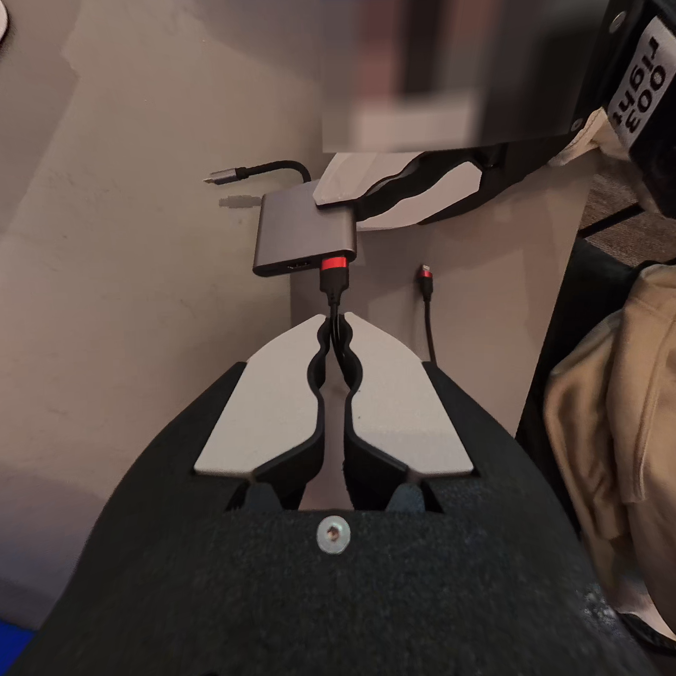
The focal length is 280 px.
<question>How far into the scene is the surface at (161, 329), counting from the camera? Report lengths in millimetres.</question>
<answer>212mm</answer>
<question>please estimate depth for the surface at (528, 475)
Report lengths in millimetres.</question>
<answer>62mm</answer>
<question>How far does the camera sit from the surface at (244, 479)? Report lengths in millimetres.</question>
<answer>62mm</answer>
